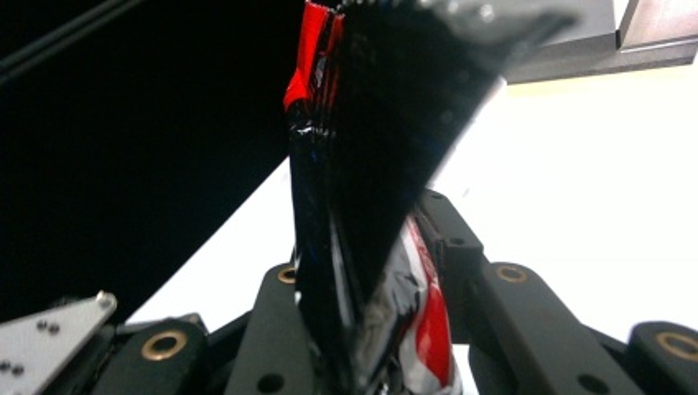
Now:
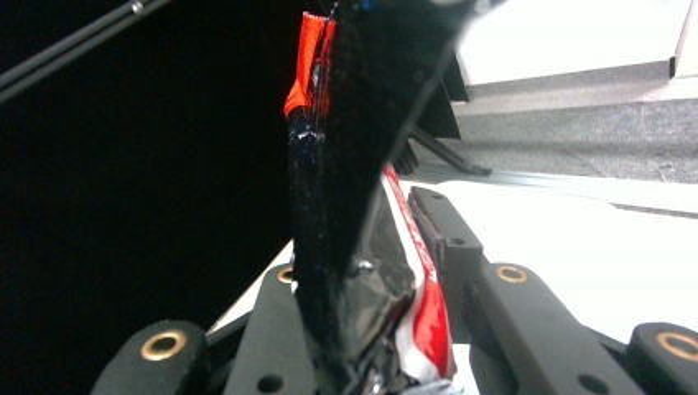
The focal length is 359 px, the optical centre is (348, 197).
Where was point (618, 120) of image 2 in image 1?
hidden
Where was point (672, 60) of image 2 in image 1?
[617, 33]
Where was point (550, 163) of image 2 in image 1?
hidden
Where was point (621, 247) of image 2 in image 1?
[512, 97]
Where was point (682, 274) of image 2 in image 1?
[539, 100]
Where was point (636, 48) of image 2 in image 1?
[588, 24]
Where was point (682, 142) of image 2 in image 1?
hidden
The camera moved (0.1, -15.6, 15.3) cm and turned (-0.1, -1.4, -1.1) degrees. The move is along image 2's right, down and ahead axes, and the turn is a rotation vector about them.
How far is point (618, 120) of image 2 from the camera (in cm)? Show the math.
In image 1: hidden, so can't triangulate
Depth by eye ≈ 120.5 cm
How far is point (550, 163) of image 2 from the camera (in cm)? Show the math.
In image 1: hidden, so can't triangulate
Depth by eye ≈ 121.0 cm
